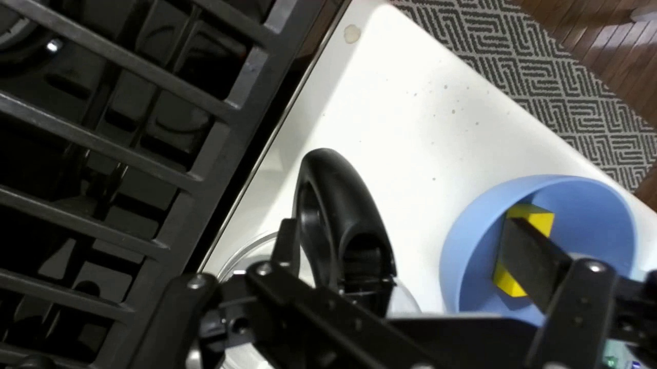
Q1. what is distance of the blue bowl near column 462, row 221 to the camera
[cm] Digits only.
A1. 30.8

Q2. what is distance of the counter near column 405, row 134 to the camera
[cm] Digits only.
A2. 30.3

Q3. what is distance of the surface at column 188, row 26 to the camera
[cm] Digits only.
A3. 24.2

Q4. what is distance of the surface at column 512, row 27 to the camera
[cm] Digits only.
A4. 132.9

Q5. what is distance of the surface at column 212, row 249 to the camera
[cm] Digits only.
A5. 29.0

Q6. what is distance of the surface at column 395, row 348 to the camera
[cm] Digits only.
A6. 7.5

